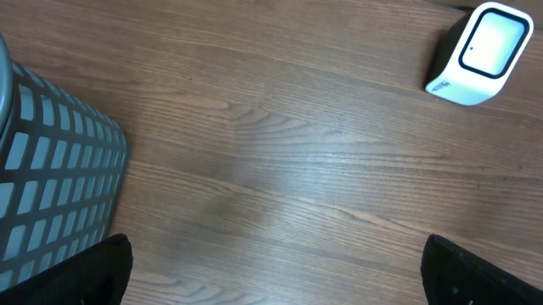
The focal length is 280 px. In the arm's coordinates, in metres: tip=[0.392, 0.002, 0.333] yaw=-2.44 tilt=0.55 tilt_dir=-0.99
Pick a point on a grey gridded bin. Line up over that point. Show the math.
Grey gridded bin: at (64, 148)
Going straight down, the gripper lands at: (257, 193)
Gap right in the picture ≈ -0.176 m
Gap up in the picture ≈ 0.049 m
Picture right, in the arm's axes = (cos(yaw), sin(yaw)) = (cos(-2.44), sin(-2.44)) = (-0.764, -0.645)
Picture up, in the arm's axes = (-sin(yaw), cos(yaw)) = (0.645, -0.764)
Move = gap right × picture right + gap up × picture up = -0.176 × (-0.764, -0.645) + 0.049 × (0.645, -0.764) = (0.166, 0.076) m
Goal = tip + move = (0.392, 0.002) + (0.166, 0.076) = (0.558, 0.078) m
Length of the move = √(0.166² + 0.076²) = 0.183 m
Lined up before moving (within 0.02 m)? 0.183 ≥ 0.02, so no
